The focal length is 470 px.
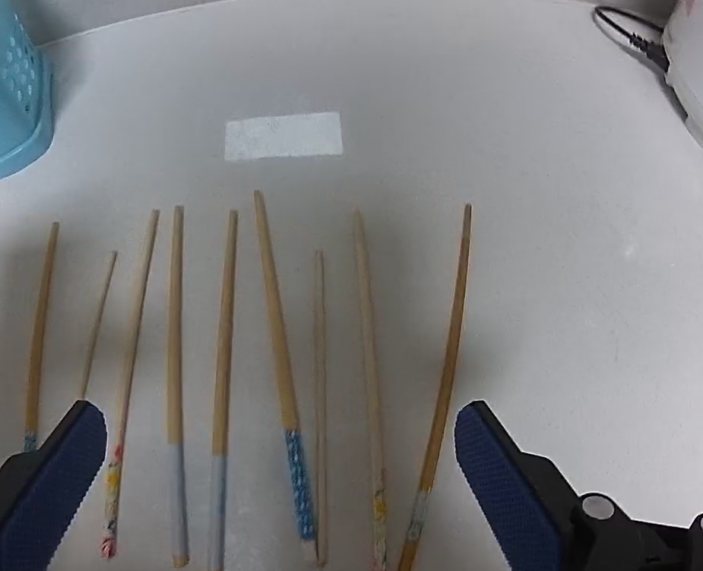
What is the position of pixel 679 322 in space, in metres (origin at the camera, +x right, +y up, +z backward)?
(0.241, -0.026, -0.277)

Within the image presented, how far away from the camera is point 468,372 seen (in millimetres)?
265

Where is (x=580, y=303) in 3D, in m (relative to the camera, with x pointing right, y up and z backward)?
(0.152, -0.012, -0.282)

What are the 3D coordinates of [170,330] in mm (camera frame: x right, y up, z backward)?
(-110, -28, -271)

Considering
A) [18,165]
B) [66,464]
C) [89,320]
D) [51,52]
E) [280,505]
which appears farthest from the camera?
[51,52]

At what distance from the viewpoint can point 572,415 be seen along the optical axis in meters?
0.26

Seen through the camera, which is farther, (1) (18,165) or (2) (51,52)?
(2) (51,52)

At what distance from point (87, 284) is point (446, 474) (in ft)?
0.85

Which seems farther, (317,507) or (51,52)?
(51,52)

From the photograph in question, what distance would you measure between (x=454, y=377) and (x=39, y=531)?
232mm

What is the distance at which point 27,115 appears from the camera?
0.30 meters

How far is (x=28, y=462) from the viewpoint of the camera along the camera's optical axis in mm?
71

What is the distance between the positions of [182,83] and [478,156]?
0.812 ft

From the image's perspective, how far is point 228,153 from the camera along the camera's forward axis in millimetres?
321

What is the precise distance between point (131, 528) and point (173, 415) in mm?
77

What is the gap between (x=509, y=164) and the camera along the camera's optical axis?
12.63 inches

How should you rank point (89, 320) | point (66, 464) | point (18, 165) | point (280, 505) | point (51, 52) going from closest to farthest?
point (66, 464), point (280, 505), point (89, 320), point (18, 165), point (51, 52)

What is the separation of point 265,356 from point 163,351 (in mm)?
64

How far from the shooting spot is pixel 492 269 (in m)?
0.29

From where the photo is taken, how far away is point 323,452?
0.811 ft

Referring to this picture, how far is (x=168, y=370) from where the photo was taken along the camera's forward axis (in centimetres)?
26.1

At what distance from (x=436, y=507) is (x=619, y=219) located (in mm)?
238

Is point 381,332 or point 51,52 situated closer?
point 381,332
